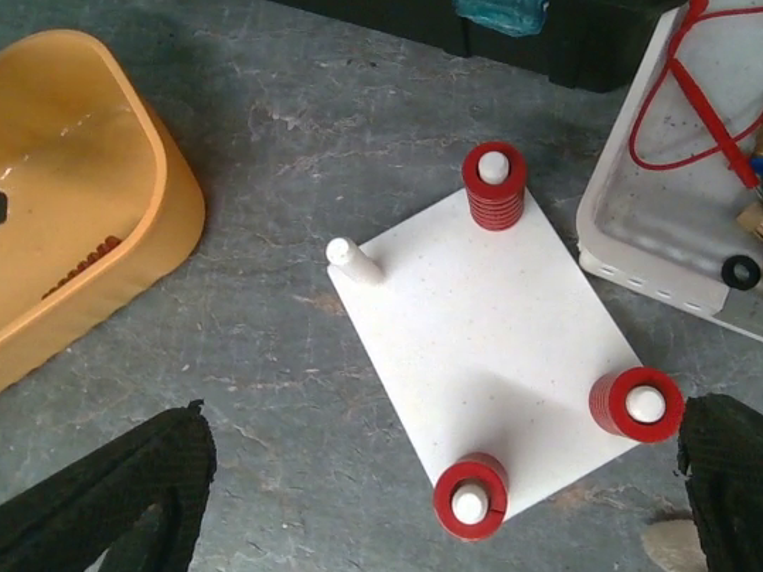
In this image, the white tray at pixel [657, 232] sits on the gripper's right.
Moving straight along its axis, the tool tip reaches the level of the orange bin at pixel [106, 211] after twenty-five centimetres.
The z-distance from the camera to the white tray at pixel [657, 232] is thirty centimetres.
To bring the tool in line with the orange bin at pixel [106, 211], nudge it left.
